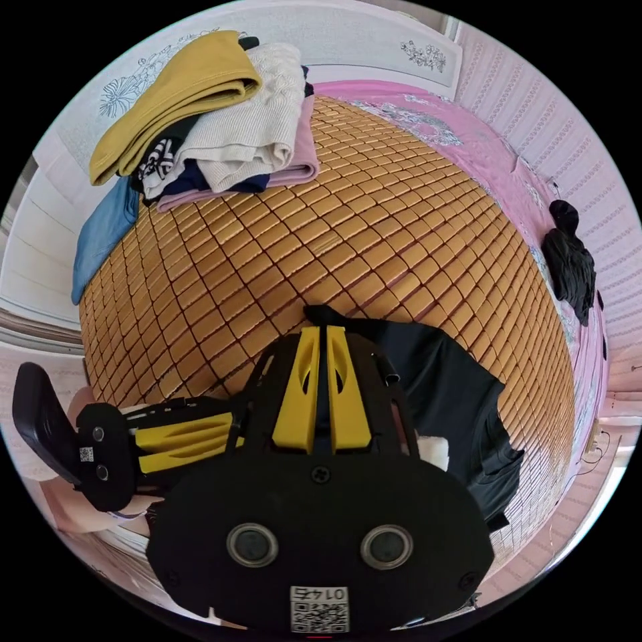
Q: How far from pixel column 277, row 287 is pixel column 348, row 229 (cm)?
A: 11.0
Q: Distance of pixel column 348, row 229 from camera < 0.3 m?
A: yes
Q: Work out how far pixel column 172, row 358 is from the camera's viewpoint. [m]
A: 0.181
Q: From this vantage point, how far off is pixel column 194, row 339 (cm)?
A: 18.4
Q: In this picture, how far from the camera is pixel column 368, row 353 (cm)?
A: 9.2
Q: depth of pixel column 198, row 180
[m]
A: 0.166
